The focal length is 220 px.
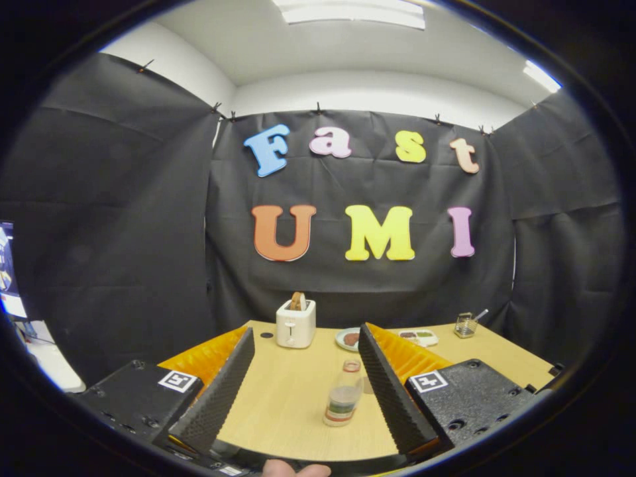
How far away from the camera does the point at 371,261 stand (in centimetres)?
99.8

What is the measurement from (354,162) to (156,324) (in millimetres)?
1356

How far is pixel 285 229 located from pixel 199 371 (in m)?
0.988

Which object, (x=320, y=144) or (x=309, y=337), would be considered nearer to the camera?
(x=309, y=337)

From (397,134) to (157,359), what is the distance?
1.911 metres

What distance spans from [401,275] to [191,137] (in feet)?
4.526

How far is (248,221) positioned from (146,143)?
28.43 inches

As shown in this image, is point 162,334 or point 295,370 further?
point 162,334

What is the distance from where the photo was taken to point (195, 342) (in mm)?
839

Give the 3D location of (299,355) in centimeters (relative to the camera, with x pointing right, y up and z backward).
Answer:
(-5.7, -45.1, -63.2)

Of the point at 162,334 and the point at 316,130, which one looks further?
the point at 316,130

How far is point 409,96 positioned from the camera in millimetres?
1325

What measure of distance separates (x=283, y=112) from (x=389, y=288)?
4.569 ft

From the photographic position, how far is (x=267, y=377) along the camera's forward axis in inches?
18.88

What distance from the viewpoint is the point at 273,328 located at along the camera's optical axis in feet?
2.808

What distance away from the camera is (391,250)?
100.7cm

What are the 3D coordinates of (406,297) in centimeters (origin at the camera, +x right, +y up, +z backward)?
(43.1, -31.9, -95.5)

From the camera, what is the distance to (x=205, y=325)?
3.018 feet

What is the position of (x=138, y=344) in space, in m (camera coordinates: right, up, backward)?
(-0.751, -0.502, -0.561)

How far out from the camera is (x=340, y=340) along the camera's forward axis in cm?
73.2

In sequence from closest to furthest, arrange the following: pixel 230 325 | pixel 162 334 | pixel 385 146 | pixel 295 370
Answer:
pixel 295 370, pixel 162 334, pixel 230 325, pixel 385 146

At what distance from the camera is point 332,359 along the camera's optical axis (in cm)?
60.6

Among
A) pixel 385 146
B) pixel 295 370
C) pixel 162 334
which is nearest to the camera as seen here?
pixel 295 370
